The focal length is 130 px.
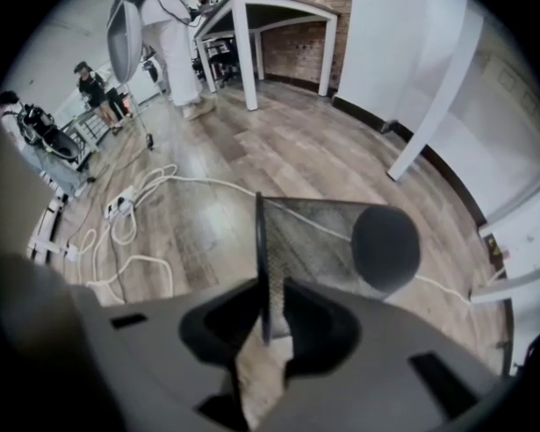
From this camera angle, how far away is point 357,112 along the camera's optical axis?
637mm

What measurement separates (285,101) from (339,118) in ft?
1.465

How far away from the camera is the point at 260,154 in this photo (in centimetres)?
51.8

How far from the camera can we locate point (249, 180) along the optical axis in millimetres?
455

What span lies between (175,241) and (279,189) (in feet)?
1.246

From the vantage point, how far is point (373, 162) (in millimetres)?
480

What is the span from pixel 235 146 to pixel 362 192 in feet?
1.857

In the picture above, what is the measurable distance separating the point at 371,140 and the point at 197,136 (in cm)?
100.9

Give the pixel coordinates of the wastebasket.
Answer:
(338, 240)

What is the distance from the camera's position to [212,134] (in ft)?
2.100

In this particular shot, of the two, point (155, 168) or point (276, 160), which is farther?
point (155, 168)

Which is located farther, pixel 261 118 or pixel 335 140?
pixel 261 118

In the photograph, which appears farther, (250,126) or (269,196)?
(250,126)

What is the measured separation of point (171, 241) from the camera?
36.4cm

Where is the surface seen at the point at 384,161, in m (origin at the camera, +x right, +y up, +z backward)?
(0.547, 0.262, -0.483)

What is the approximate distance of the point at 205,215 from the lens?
39.9cm

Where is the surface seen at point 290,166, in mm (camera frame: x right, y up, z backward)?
(76, 188, -477)

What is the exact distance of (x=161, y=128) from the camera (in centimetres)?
84.0
